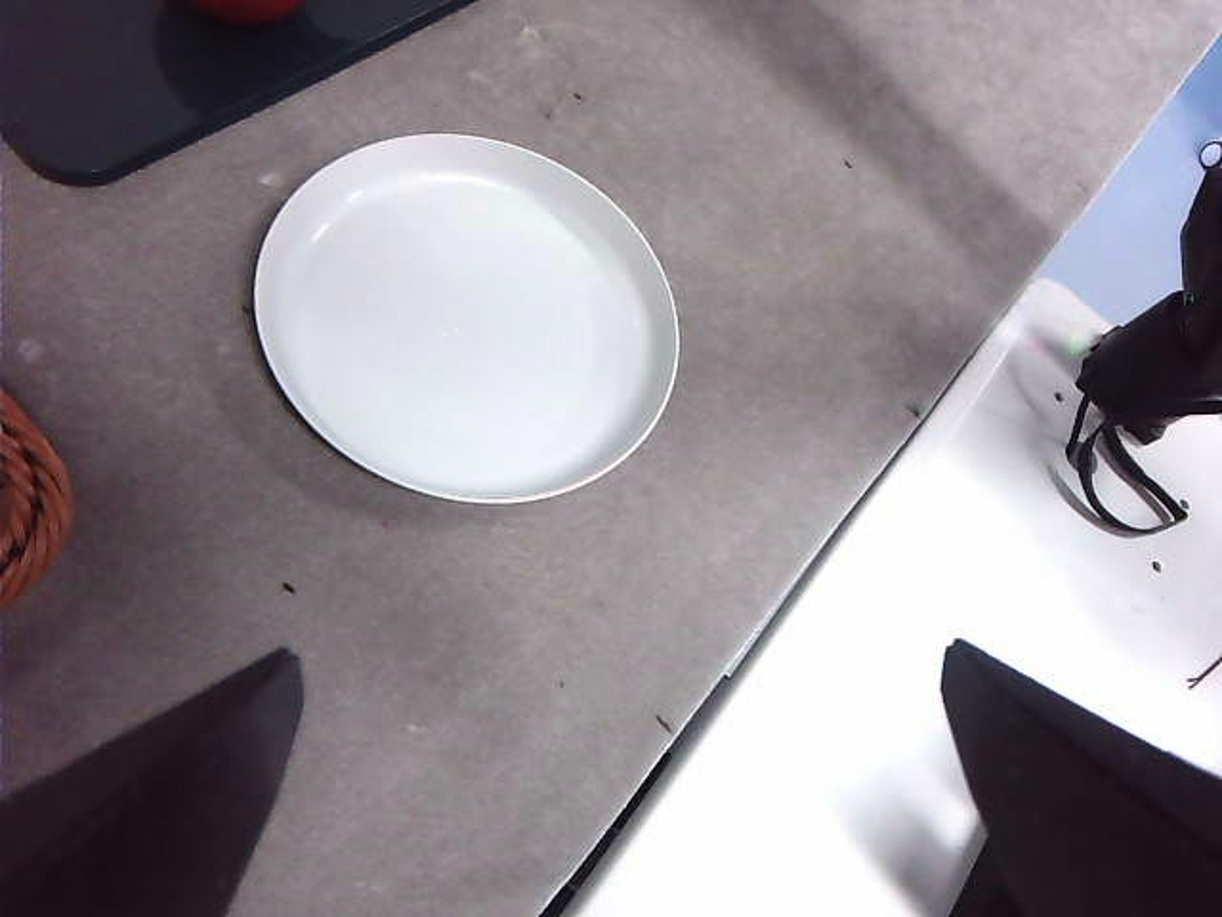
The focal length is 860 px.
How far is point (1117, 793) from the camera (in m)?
0.08
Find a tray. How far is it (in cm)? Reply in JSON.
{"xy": [115, 98], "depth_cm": 38.6}
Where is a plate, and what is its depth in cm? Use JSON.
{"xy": [468, 316], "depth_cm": 40.1}
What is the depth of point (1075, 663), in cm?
43.6
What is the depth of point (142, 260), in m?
0.37
